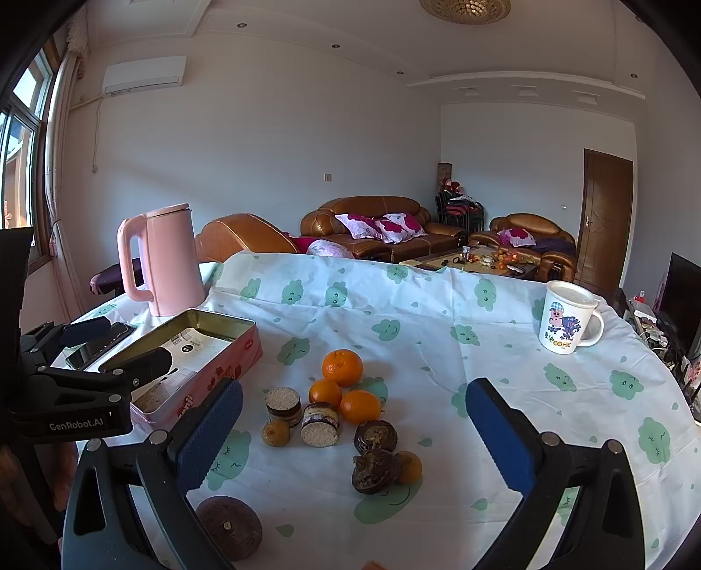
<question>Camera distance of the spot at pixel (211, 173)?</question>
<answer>2.051 metres</answer>
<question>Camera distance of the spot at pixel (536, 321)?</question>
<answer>0.415 metres</answer>
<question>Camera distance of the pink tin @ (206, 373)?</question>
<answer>0.251 metres</answer>
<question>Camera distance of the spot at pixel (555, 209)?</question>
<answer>3.062 metres</answer>
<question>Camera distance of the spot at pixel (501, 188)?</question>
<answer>3.598 metres</answer>
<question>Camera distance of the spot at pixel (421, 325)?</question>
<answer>0.430 metres</answer>
